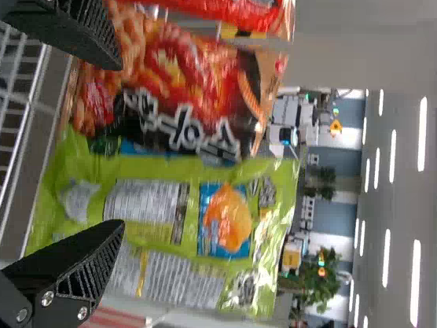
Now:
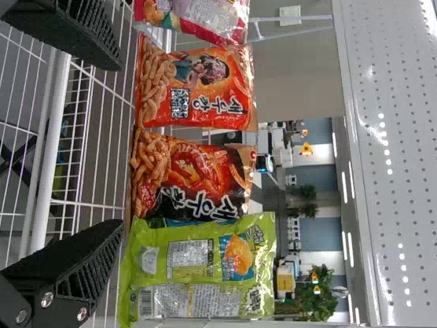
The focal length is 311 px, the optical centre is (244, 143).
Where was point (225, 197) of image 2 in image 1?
[224, 122]
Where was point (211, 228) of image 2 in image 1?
[191, 168]
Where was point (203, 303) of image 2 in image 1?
[163, 282]
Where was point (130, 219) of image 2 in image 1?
[65, 132]
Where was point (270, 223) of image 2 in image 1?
[289, 179]
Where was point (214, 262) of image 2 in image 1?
[187, 223]
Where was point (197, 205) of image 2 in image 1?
[177, 129]
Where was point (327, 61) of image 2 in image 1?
[383, 18]
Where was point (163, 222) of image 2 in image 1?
[116, 147]
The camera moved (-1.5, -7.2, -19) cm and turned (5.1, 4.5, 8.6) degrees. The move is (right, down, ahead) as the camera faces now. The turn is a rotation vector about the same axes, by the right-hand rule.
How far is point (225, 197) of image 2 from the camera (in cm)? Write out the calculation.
In image 1: (224, 122)
Lens distortion: small
Without the rotation = (224, 122) rotated by (-5.1, -4.5, -8.6) degrees = (199, 155)
Parallax in y = 155 - 197 = -42 px
Pixels from centre = 155 - 143 = 12 px
Depth = (focal length * move down - pixels from centre * move ahead) / parallax = (311 * (-7.2) - 12 * (-19)) / (-42) = (-2239.2 - (-228)) / (-42) = -2011.2 / (-42) = 47.9 cm
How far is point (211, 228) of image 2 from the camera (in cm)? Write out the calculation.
In image 1: (191, 168)
Lens distortion: small
Without the rotation = (191, 168) rotated by (-5.1, -4.5, -8.6) degrees = (171, 206)
Parallax in x = 171 - 211 = -40 px
Pixels from centre = 171 - 244 = -73 px
Depth = (focal length * move right - pixels from centre * move ahead) / parallax = (311 * (-1.5) - (-73) * (-19)) / (-40) = (-466.5 - 1387) / (-40) = -1853.5 / (-40) = 46.3 cm
